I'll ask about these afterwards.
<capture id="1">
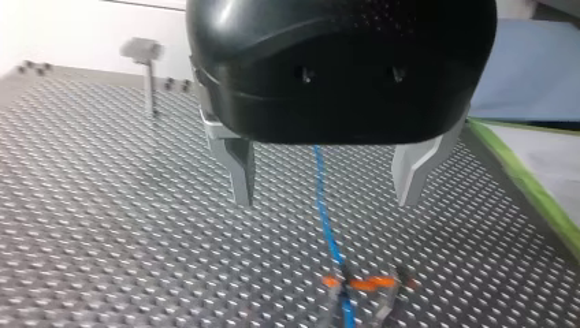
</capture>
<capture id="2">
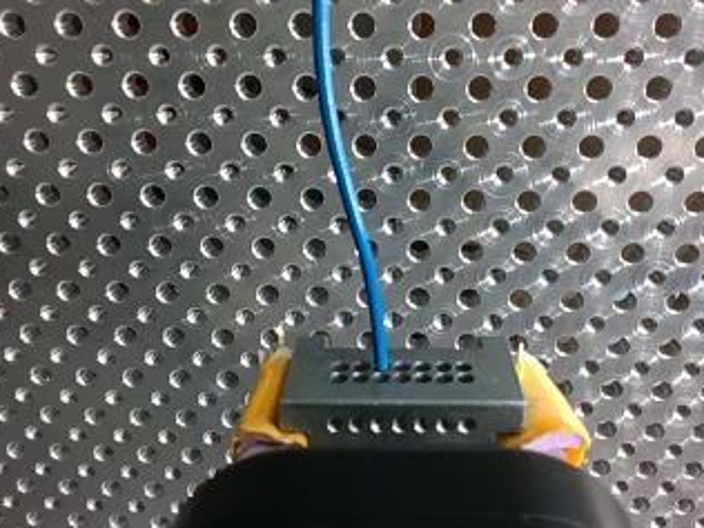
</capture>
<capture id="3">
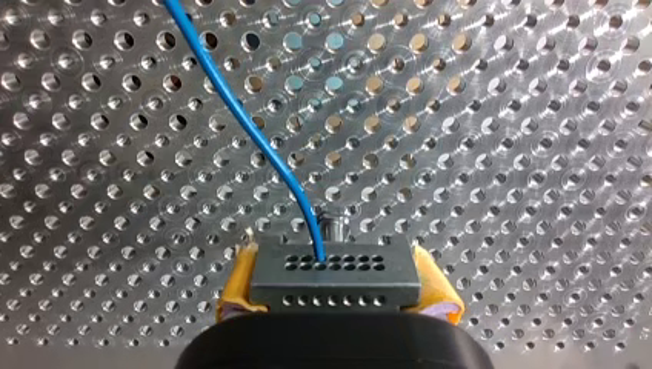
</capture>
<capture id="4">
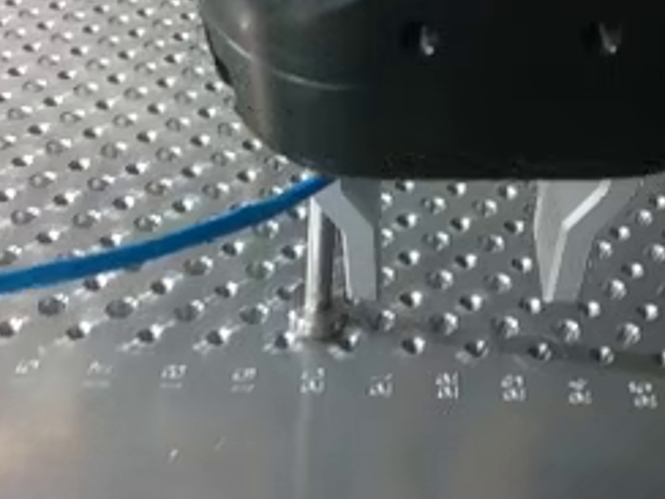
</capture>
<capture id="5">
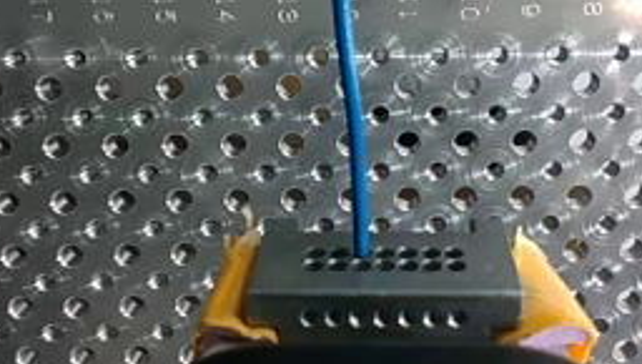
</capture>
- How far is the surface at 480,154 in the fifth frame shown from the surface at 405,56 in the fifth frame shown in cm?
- It comes to 4.3 cm.
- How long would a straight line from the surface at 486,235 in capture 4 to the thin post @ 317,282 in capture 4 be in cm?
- Looks like 7.8 cm.
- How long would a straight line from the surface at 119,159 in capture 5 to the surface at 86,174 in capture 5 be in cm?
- About 1.3 cm apart.
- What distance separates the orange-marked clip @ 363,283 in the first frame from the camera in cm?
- The camera is 40.2 cm from the orange-marked clip @ 363,283 in the first frame.
